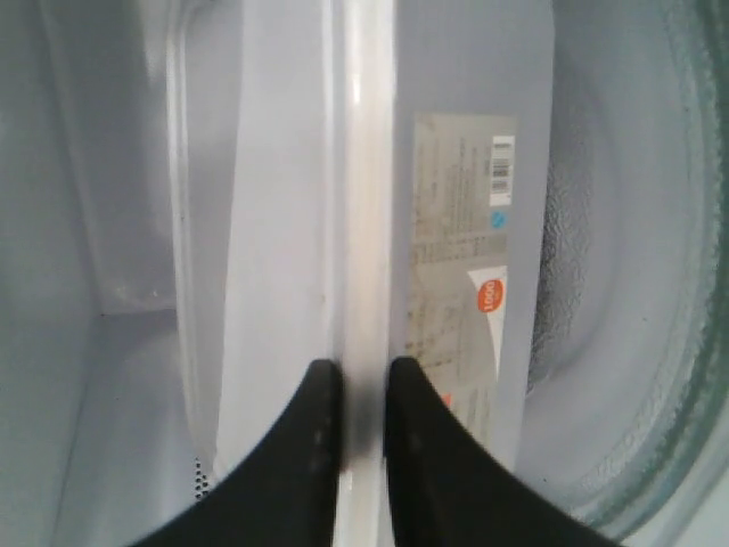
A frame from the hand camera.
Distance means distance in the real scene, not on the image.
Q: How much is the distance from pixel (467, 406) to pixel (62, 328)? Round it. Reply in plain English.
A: roughly 26 centimeters
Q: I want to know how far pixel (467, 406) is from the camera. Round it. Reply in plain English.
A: 14 centimeters.
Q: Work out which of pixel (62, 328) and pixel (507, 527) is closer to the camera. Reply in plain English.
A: Pixel (507, 527) is nearer.
